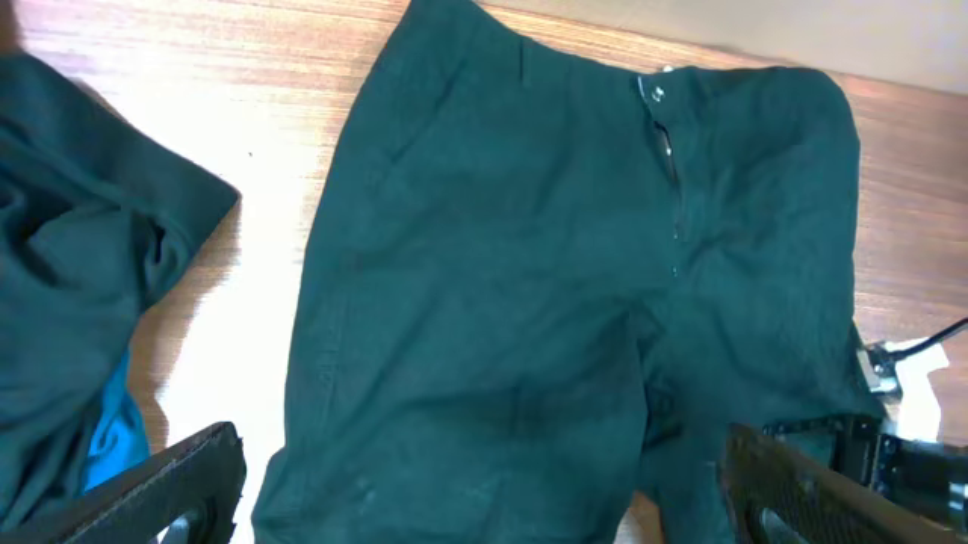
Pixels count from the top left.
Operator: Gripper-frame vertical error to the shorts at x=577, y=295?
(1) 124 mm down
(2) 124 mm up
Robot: (1) 124 mm down
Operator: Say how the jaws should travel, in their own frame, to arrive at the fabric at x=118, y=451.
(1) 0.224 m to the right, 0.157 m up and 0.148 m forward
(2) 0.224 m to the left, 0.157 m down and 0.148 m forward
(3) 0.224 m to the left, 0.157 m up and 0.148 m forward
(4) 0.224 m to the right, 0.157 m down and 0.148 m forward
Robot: (2) 0.224 m to the left, 0.157 m down and 0.148 m forward
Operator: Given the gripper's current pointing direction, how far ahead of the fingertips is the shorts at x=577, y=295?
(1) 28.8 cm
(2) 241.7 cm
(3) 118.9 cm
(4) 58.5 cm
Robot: (1) 28.8 cm
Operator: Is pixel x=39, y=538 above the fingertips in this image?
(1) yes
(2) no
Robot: (2) no
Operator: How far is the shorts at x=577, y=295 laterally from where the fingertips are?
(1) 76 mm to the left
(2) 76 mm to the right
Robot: (2) 76 mm to the right
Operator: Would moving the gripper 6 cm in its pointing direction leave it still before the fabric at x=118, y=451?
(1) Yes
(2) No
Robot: (1) Yes
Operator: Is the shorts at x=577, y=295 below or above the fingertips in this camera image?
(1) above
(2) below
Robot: (1) above
